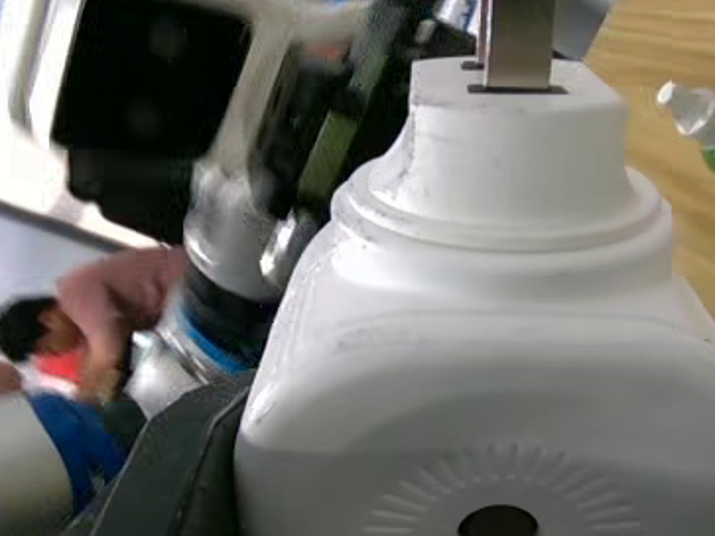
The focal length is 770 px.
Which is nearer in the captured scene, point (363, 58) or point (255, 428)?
point (255, 428)

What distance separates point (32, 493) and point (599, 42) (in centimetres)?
56.3

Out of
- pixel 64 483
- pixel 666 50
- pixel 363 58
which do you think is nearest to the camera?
pixel 363 58

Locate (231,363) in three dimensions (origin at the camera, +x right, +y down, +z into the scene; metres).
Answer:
(-0.052, 0.040, 0.323)

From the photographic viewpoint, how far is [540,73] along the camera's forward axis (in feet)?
0.258

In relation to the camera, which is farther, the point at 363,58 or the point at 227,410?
the point at 363,58

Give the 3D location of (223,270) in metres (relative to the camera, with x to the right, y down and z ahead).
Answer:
(-0.051, 0.002, 0.302)

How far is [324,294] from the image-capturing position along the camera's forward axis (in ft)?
0.269

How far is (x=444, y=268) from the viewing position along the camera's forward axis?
73mm

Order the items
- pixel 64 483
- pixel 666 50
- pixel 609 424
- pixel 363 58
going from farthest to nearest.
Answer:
pixel 666 50
pixel 64 483
pixel 363 58
pixel 609 424

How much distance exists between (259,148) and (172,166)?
0.066ft

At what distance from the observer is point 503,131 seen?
2.73 inches

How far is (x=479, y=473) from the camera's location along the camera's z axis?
0.242 ft

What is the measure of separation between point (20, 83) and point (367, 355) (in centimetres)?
13.0

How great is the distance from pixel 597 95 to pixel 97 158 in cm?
12.6

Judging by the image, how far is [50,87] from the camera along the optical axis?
0.545 feet

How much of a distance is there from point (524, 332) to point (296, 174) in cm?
12.2

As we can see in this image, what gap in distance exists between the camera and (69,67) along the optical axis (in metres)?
0.165

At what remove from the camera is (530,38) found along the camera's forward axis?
3.07 inches

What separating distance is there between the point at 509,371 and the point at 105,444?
0.300 metres

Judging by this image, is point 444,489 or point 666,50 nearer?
point 444,489

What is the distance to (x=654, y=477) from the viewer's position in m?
0.072

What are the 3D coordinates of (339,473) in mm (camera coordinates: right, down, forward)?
(-2, 20, 74)
